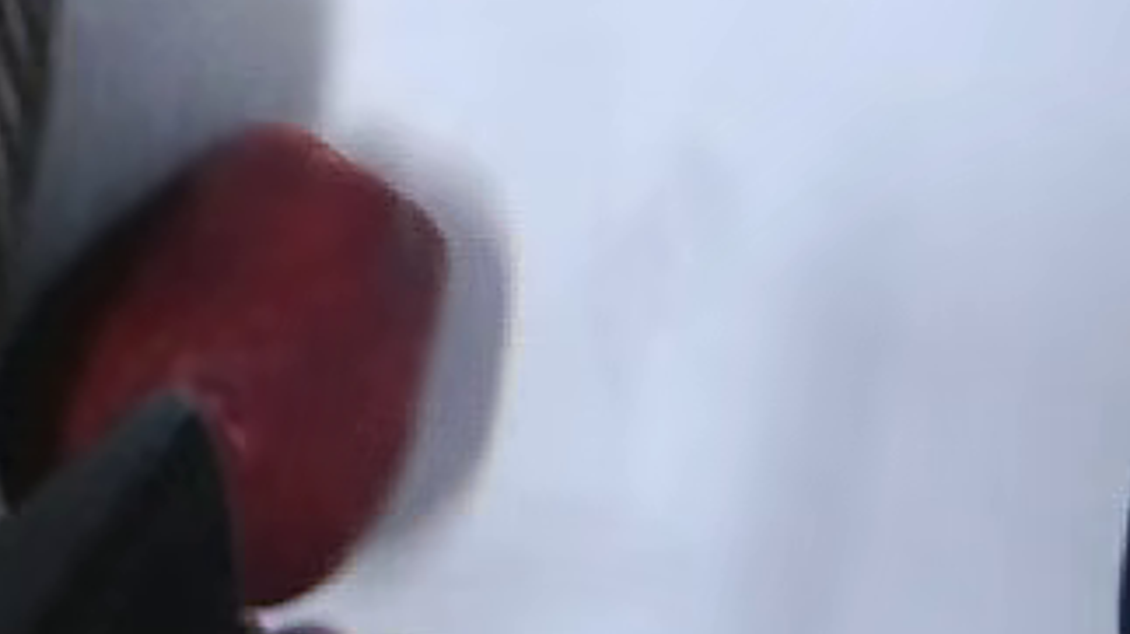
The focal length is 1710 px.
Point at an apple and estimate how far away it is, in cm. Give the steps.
Position in the image: (257, 341)
Edges: (68, 273), (415, 432)
Size in pixels = sqrt((415 - 68)^2 + (432 - 273)^2) = 382 px
Physical size ≈ 6.5 cm
Distance = focal length * physical size / size in pixels = 1710 * 6.5 / 382 = 29.1 cm
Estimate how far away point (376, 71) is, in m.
0.34
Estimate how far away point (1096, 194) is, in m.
0.35
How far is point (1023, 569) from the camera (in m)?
0.35
